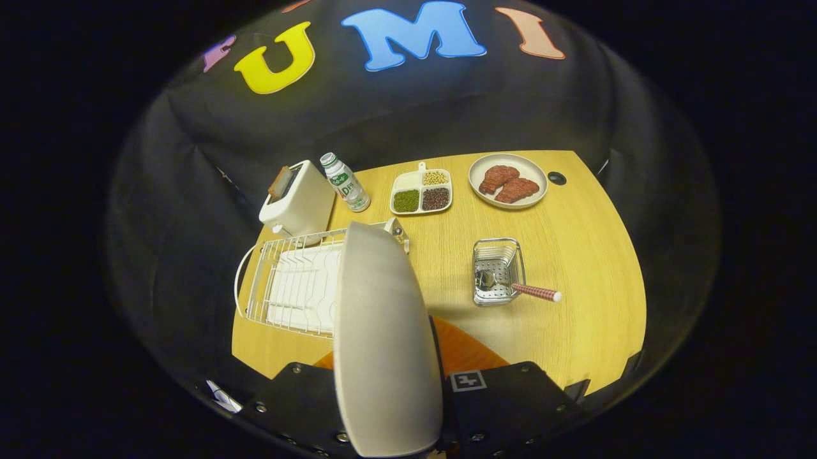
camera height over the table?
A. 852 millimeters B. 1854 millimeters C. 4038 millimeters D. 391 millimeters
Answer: D
